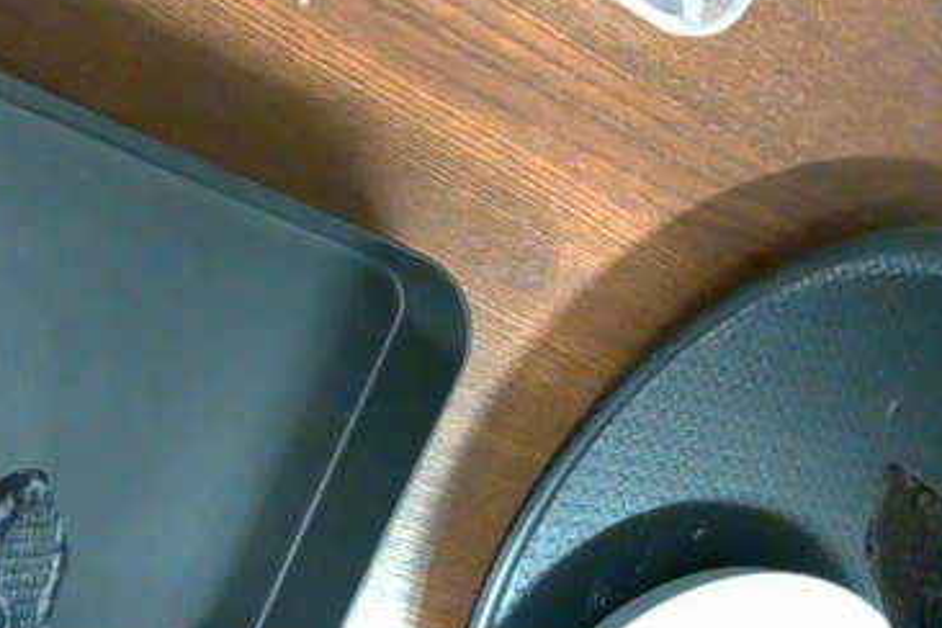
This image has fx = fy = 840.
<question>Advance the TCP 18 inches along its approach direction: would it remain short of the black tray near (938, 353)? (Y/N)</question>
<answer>N</answer>
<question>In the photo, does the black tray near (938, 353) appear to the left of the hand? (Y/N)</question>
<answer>N</answer>
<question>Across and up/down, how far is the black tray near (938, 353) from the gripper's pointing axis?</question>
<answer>right by 7.4 inches, down by 4.9 inches</answer>
